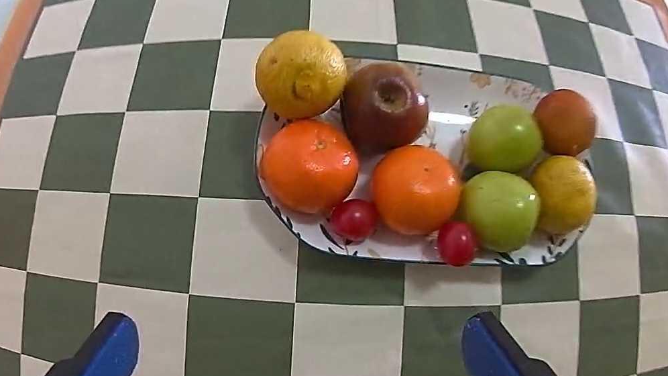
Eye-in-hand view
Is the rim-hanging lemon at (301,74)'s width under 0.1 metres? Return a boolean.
True
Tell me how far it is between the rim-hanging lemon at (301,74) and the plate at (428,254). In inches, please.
I get 5.7 inches.
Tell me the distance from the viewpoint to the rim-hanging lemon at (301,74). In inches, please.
Around 9.7 inches.
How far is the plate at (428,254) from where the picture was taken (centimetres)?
I'd say 26.8 centimetres.
